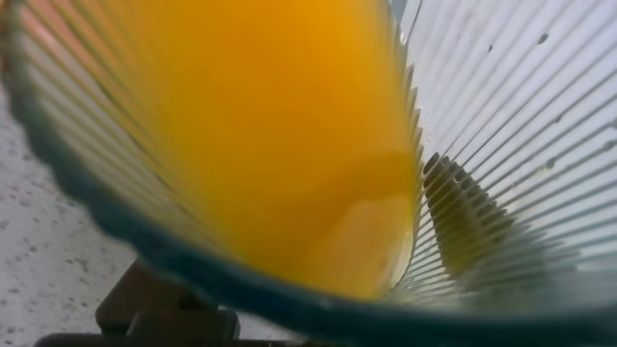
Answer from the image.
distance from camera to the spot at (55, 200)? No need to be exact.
Its depth is about 13 cm.
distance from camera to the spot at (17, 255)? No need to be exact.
Its depth is about 13 cm.
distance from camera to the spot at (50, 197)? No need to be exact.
Its depth is about 13 cm.
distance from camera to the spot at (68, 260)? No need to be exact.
Its depth is about 14 cm.
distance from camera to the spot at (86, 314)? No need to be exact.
Its depth is about 15 cm.
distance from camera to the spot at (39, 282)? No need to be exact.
Its depth is about 14 cm.
